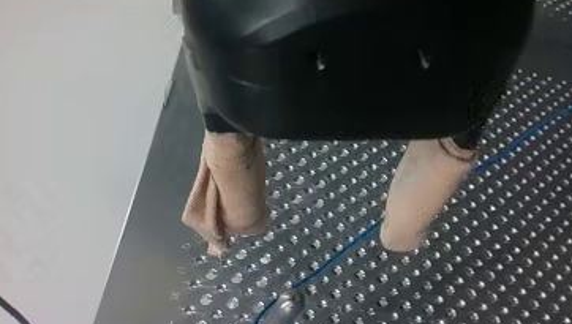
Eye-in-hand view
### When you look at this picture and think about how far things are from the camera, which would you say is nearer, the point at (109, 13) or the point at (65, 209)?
The point at (65, 209).

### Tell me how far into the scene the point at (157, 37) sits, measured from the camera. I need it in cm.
50.1 centimetres.

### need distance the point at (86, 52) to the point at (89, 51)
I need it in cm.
0.4 centimetres.

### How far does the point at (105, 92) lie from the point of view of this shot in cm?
45.0 centimetres.

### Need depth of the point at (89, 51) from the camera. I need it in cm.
47.4 centimetres.

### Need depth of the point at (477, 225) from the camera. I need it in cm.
44.5 centimetres.

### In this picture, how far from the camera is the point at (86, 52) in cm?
47.2 centimetres.

